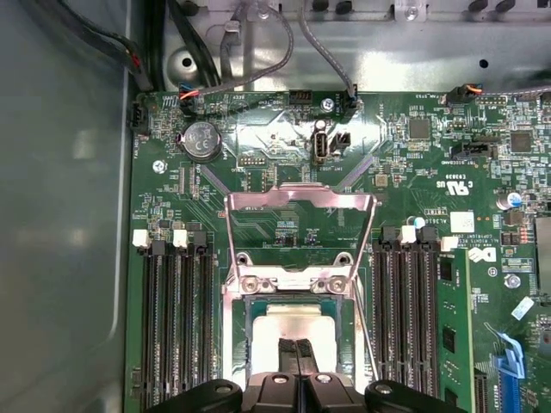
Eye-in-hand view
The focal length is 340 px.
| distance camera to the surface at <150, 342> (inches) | 7 |
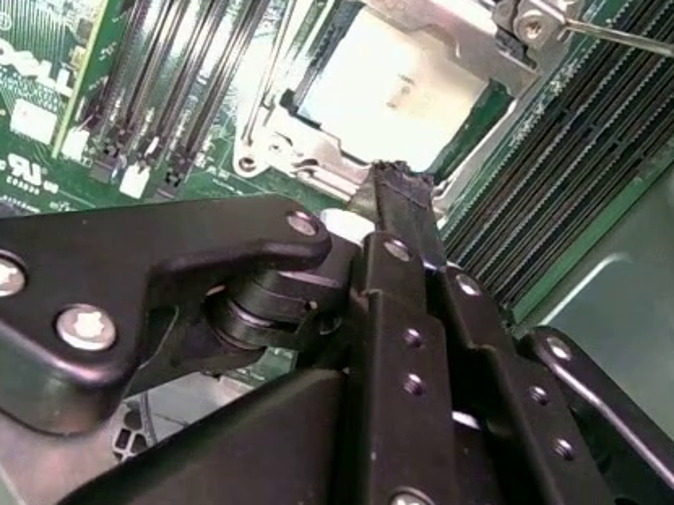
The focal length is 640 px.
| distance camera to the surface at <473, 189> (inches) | 8 |
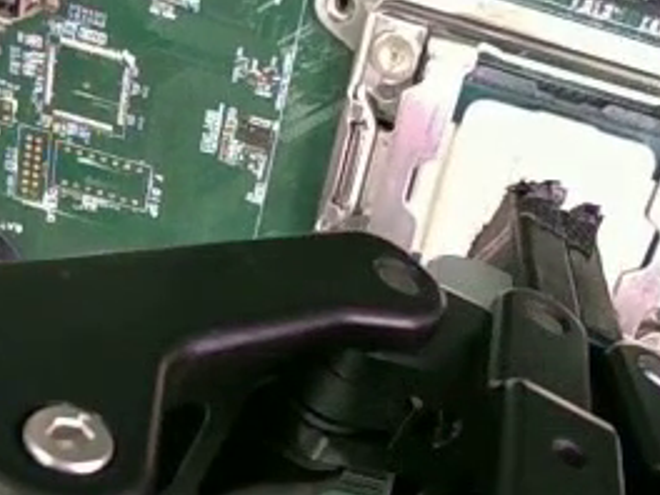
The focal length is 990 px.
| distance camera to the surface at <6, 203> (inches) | 9 |
